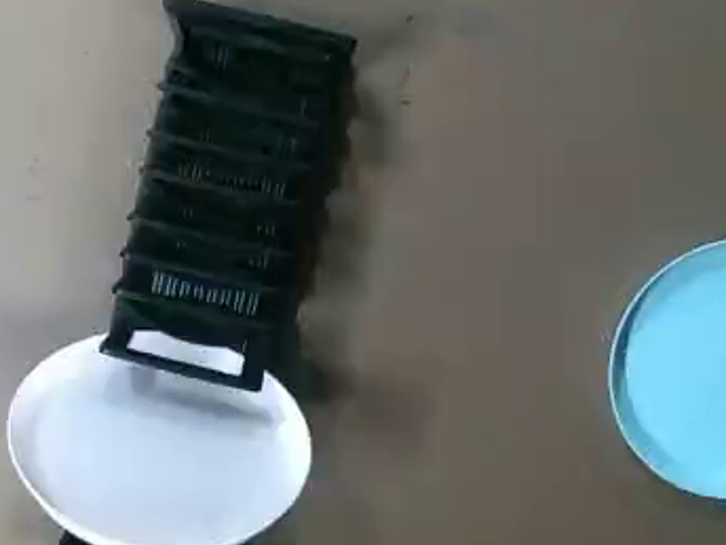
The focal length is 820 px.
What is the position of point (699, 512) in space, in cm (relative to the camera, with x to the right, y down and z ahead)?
(24.2, 17.4, 62.2)

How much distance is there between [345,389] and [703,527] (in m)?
0.281

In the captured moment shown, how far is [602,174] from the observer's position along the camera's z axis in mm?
591

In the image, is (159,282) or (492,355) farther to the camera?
(492,355)

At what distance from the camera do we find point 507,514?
0.610 m

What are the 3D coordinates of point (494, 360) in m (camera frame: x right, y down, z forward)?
(0.092, 0.063, 0.597)

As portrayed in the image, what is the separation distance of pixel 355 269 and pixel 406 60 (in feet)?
0.486

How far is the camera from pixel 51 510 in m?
0.421

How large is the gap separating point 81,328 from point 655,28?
1.477 feet

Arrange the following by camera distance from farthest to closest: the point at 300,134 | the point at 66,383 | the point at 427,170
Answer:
1. the point at 427,170
2. the point at 300,134
3. the point at 66,383

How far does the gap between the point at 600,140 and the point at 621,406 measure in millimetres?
188

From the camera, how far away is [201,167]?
536 millimetres

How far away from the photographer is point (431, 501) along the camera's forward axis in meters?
0.604

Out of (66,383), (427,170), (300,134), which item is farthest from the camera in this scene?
(427,170)

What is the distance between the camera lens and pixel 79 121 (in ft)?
1.818

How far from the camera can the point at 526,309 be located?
595 mm

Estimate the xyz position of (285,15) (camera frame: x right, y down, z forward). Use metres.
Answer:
(-0.054, -0.176, 0.560)

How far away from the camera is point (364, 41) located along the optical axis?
22.29 inches

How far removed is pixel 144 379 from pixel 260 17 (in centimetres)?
24.6

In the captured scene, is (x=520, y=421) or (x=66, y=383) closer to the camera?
(x=66, y=383)

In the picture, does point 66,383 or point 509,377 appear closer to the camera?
point 66,383

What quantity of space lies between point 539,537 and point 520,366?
0.422 ft

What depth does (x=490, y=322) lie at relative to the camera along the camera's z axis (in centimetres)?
59.4
